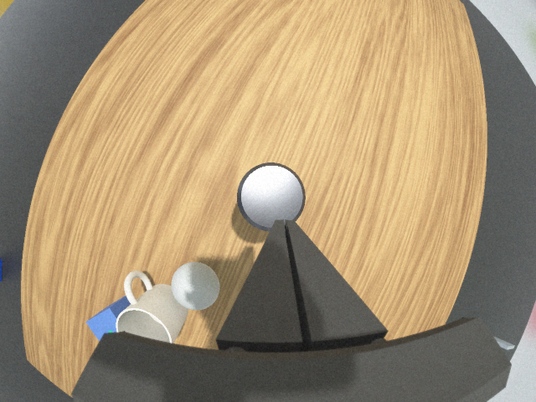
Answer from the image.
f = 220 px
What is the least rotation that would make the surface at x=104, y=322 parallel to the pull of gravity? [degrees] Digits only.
90
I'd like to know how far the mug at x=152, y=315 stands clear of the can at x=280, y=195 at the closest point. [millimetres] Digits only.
156
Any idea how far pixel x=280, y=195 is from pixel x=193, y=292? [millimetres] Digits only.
160
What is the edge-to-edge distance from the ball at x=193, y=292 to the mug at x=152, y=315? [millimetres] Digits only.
6
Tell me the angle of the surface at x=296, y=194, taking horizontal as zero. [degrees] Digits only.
0
